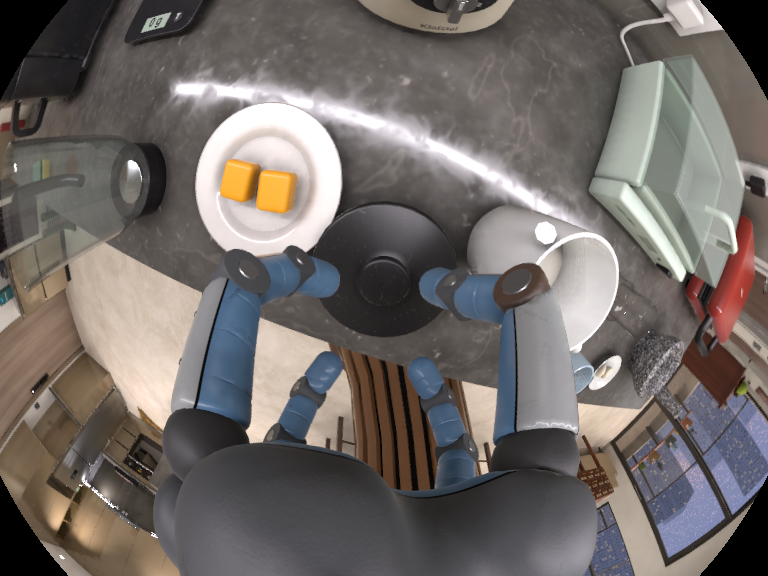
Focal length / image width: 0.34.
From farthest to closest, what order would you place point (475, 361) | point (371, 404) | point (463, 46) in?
point (371, 404) → point (475, 361) → point (463, 46)

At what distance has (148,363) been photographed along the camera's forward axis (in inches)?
63.77

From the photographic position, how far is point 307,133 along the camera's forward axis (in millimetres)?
201

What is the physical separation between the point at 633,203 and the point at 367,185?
0.289 m

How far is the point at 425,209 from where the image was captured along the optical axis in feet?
0.806

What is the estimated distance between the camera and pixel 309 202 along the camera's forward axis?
0.767 feet

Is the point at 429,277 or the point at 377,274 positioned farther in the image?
the point at 377,274

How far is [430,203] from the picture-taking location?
0.243 meters

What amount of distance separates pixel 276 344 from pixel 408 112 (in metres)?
1.480

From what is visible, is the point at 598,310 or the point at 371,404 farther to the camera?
the point at 371,404

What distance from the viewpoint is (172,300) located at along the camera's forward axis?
1314mm

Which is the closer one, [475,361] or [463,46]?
[463,46]

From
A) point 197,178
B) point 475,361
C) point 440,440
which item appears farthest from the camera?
point 475,361

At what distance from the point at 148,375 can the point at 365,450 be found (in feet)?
8.392

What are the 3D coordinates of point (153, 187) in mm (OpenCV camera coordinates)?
(-276, -121, 204)

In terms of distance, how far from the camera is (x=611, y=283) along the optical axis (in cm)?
14.1

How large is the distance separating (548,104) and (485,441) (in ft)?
7.975

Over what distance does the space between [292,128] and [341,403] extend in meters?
1.734

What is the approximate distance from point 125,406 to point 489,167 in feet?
15.604

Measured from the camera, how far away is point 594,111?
180 mm

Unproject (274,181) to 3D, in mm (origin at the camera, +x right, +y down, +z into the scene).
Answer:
(-99, -96, 205)

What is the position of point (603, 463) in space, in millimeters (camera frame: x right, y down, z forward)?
(2947, 2356, 1961)

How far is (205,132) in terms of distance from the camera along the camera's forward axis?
7.99 inches
